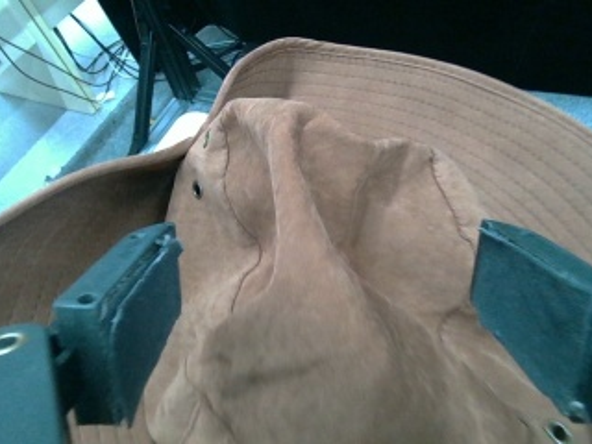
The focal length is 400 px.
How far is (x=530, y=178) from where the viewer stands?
0.726ft

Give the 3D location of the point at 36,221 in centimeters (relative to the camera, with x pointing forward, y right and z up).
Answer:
(16.0, -10.6, 0.0)

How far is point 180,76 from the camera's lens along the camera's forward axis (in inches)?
55.40

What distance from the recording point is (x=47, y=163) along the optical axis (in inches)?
55.48

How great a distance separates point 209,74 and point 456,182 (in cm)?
147.5

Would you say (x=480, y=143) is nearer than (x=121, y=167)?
No

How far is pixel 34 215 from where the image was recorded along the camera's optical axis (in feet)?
0.519

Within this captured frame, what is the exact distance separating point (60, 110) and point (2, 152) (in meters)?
0.264

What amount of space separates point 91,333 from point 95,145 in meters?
1.563

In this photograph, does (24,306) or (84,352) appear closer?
(84,352)

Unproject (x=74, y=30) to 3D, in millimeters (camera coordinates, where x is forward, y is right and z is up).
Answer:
(1484, -836, 724)

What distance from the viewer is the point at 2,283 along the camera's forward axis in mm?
157

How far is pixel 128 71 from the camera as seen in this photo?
1595 mm

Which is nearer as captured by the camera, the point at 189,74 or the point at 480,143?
the point at 480,143

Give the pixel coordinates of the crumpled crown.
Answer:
[337, 258]

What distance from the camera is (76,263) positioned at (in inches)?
7.09

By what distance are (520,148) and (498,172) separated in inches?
0.67

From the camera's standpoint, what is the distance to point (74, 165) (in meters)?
1.388
